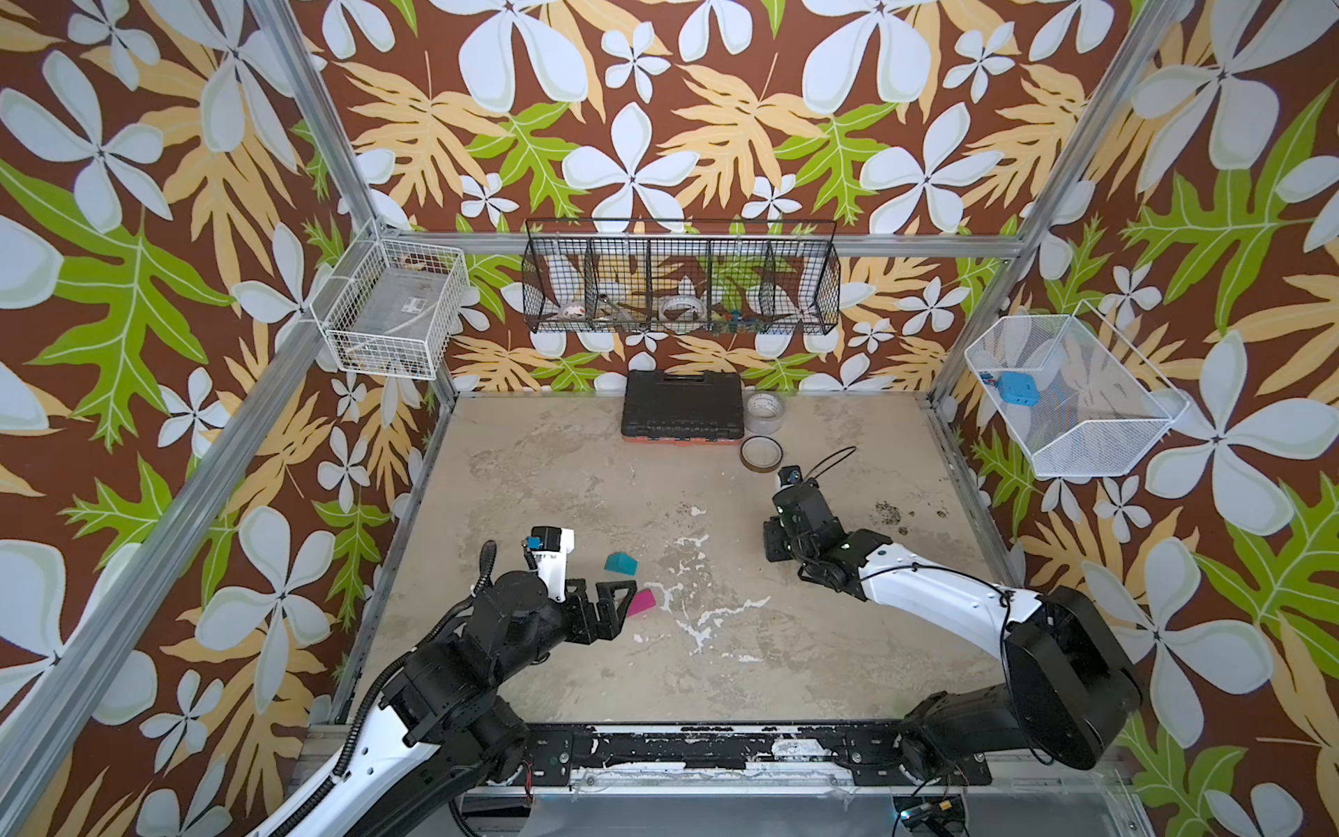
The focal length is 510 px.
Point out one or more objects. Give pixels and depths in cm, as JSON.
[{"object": "white tape roll", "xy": [679, 308], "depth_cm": 100.7}, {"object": "black wire basket", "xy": [592, 277], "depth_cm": 98.8}, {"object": "blue object in basket", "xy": [1016, 388], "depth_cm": 87.7}, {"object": "brown tape ring", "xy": [759, 454], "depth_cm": 110.6}, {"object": "black plastic tool case", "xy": [657, 406], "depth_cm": 115.5}, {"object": "clear glass jar", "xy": [763, 411], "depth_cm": 118.7}]
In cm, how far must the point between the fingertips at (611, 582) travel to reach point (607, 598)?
9.8
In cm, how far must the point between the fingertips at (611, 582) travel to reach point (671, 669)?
23.1
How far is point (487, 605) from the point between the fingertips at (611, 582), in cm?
23.7
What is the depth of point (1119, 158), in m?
0.770
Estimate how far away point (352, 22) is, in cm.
71.2
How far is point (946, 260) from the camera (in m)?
0.994
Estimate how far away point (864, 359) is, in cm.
118.7
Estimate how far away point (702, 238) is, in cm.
92.2
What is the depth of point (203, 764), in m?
0.599
